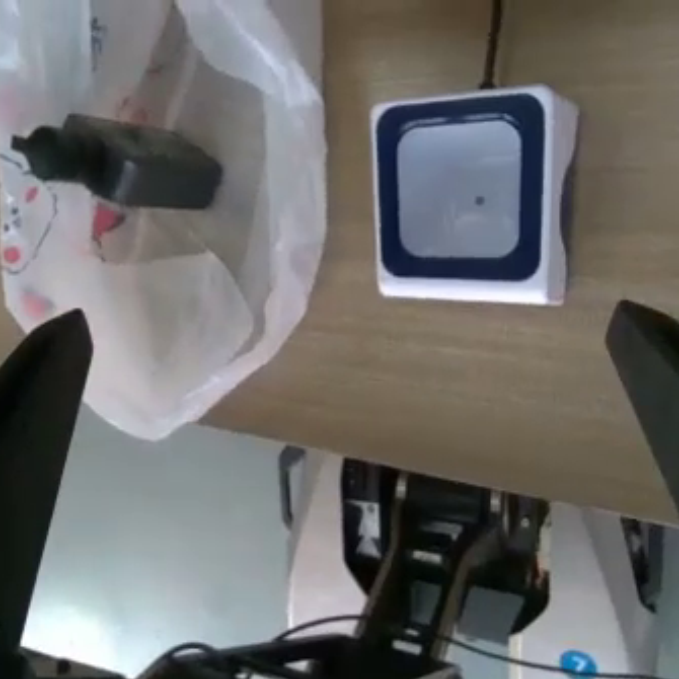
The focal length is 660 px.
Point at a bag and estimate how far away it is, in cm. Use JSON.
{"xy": [185, 280], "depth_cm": 50.6}
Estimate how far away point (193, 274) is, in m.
0.501
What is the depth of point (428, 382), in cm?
42.4
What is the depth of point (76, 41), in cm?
39.5
